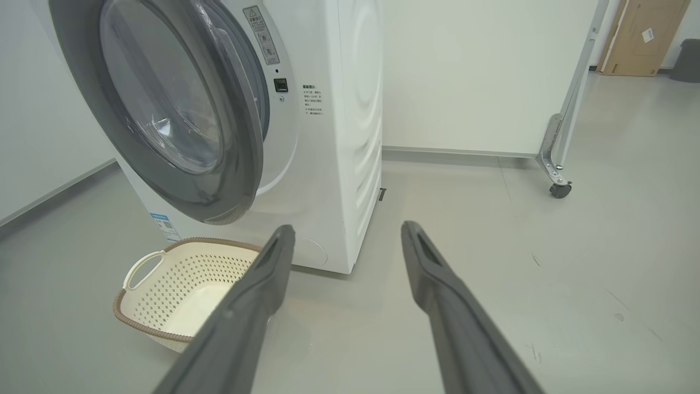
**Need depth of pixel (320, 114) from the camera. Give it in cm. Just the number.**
44.4

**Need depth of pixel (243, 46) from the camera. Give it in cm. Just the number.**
42.9

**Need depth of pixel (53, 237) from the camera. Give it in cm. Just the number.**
94.0

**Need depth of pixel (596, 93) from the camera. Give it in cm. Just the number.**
197.1

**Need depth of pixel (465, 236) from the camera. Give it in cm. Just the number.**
80.3

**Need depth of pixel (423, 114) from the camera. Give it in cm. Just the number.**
106.0

